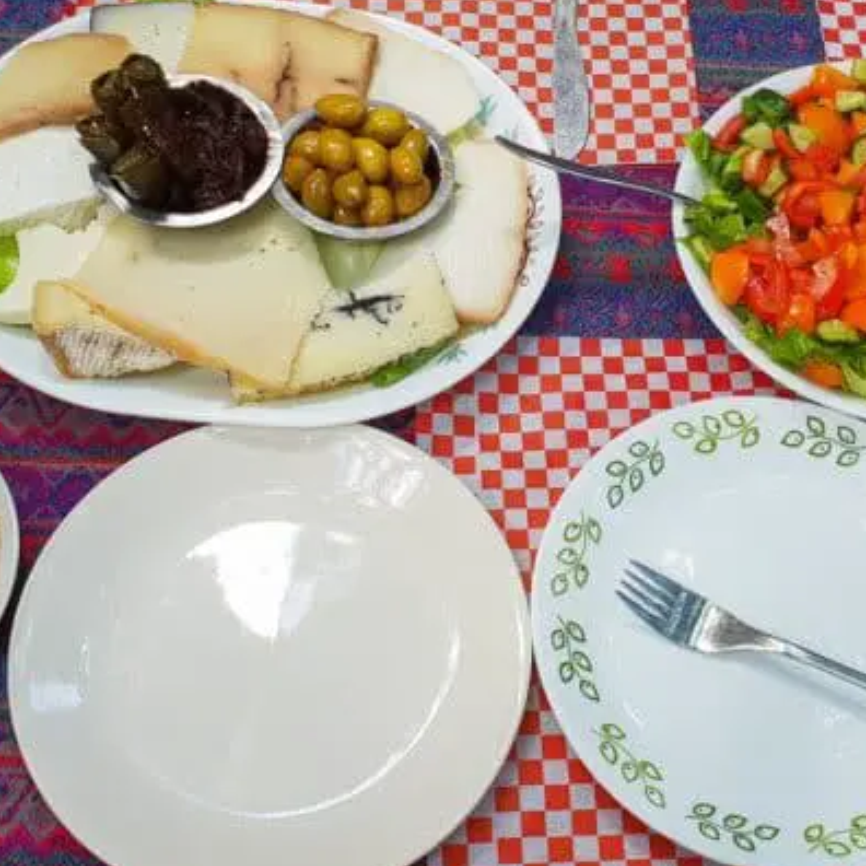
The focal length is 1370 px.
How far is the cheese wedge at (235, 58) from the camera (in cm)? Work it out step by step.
Endpoints: (188, 33), (289, 63)
Physical size ≈ 5.8 cm
Apparent size = √((289 - 188)² + (63 - 33)²) = 105 px
Depth = focal length × physical size / apparent size = 1370 × 5.8 / 105 = 75.7 cm
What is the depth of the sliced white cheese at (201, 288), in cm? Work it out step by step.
Endpoints: (107, 223), (310, 326)
Physical size ≈ 11.2 cm
Apparent size = √((310 - 107)² + (326 - 223)²) = 228 px
Depth = focal length × physical size / apparent size = 1370 × 11.2 / 228 = 67.3 cm
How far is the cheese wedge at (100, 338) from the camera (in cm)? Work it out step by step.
Endpoints: (38, 283), (167, 369)
Physical size ≈ 7.4 cm
Apparent size = √((167 - 38)² + (369 - 283)²) = 155 px
Depth = focal length × physical size / apparent size = 1370 × 7.4 / 155 = 65.4 cm
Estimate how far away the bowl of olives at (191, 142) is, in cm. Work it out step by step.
Endpoints: (78, 138), (282, 138)
Physical size ≈ 10.1 cm
Apparent size = 282 - 78 = 204 px
Depth = focal length × physical size / apparent size = 1370 × 10.1 / 204 = 67.8 cm
